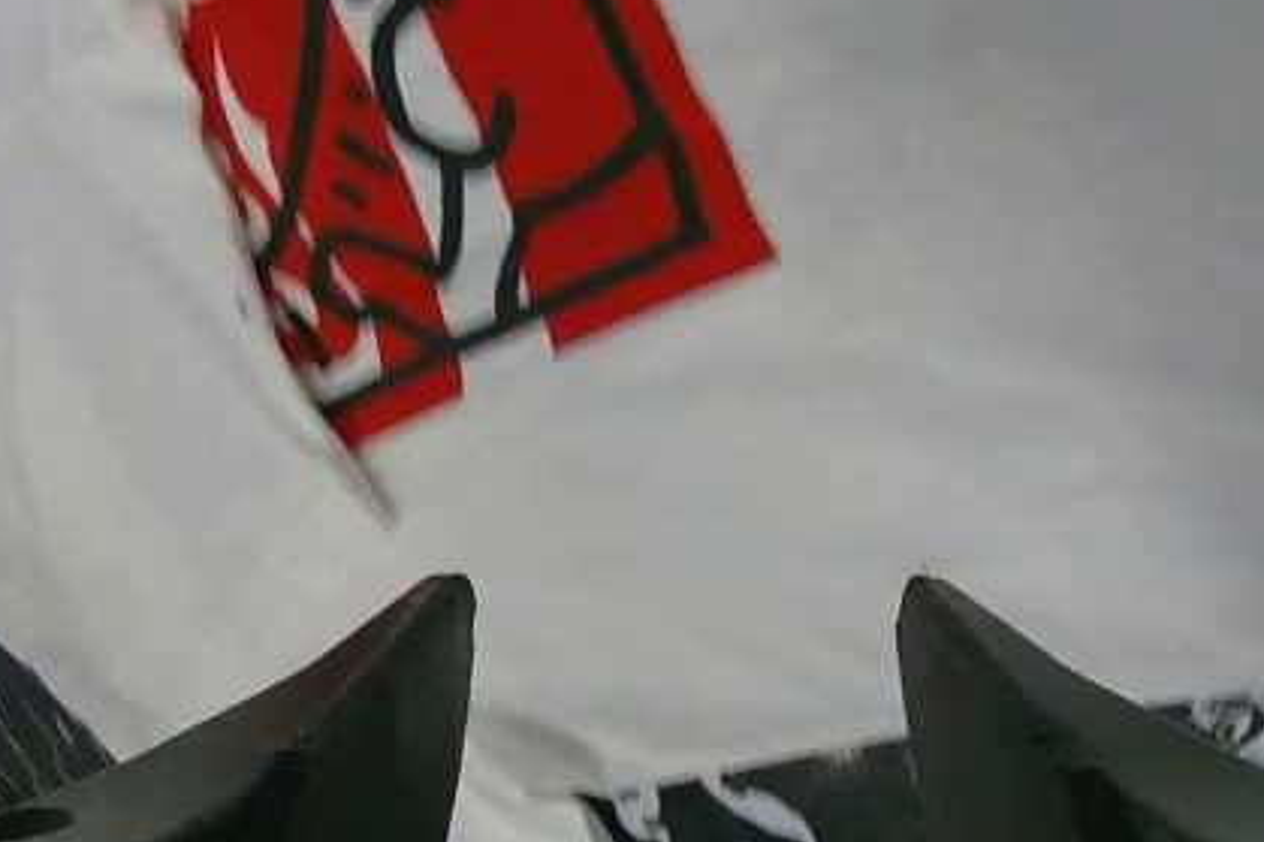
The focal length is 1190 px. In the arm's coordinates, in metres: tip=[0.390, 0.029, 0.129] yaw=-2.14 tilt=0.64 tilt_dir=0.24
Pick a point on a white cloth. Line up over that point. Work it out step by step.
White cloth: pixel (1162, 70)
Spot straight below the gripper: (954, 327)
Offset right in the image ≈ 0.033 m
Offset up in the image ≈ 0.052 m
Image right, in the arm's axes = (cos(yaw), sin(yaw)) = (cos(-2.14), sin(-2.14)) = (-0.539, -0.842)
Image up, in the arm's axes = (-sin(yaw), cos(yaw)) = (0.842, -0.539)
Move = offset right * image right + offset up * image up = 0.033 * (-0.539, -0.842) + 0.052 * (0.842, -0.539) = (0.026, -0.056) m
New position = tip + move = (0.390, 0.029) + (0.026, -0.056) = (0.416, -0.027) m
Distance to move = sqrt(0.026^2 + (-0.056)^2) = 0.062 m
Lined up to begin with (within 0.02 m)? 0.062 >= 0.02, so no
